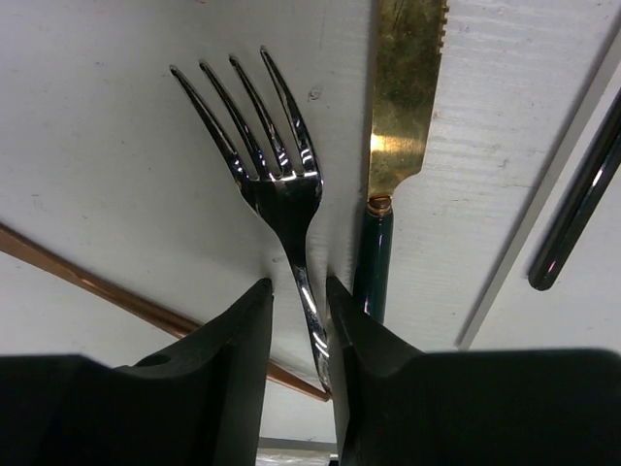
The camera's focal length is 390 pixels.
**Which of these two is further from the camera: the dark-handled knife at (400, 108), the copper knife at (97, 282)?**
It's the copper knife.

